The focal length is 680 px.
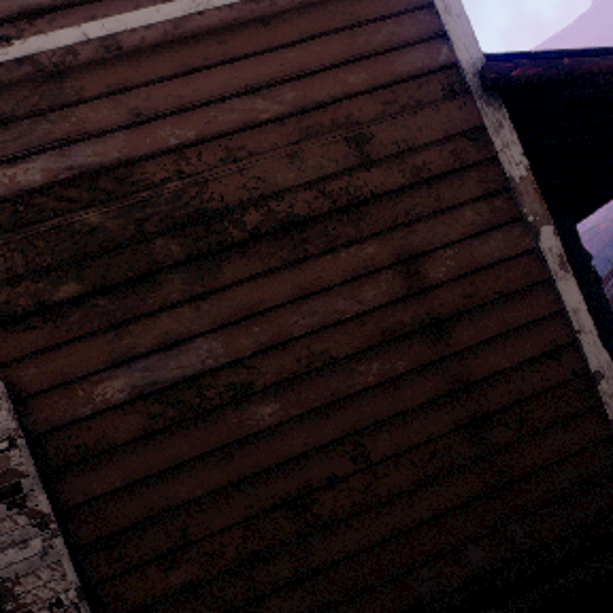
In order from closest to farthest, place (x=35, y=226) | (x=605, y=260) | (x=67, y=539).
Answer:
(x=67, y=539), (x=35, y=226), (x=605, y=260)

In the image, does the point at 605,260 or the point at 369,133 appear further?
the point at 605,260

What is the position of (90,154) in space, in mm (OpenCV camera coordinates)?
(-1196, -854, 4204)

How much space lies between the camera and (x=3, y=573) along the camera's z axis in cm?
370

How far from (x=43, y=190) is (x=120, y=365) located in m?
1.08

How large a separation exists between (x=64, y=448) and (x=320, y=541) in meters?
1.48

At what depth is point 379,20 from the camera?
4449mm

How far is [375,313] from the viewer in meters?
4.10

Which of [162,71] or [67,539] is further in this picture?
[162,71]

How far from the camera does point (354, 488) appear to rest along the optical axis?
12.8ft

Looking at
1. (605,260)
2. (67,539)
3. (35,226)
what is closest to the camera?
(67,539)

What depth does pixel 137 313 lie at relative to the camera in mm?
4033

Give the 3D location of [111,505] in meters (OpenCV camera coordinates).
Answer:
(-1.03, 1.09, 3.85)

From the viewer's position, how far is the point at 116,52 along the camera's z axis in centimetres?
431

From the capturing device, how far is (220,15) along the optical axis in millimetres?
4392

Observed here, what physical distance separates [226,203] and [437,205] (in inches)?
50.1

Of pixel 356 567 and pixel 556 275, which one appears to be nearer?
pixel 356 567

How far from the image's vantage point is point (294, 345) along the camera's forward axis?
13.3 ft

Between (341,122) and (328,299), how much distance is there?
3.66 ft

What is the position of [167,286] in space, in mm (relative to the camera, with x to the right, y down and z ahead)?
(-767, -104, 4078)

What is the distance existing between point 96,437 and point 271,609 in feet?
4.43

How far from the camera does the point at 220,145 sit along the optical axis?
4253 millimetres

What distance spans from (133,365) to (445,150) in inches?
90.1
